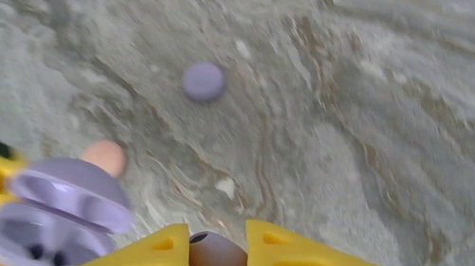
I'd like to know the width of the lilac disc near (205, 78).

About 1.9 inches

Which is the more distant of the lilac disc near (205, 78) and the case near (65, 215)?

The lilac disc

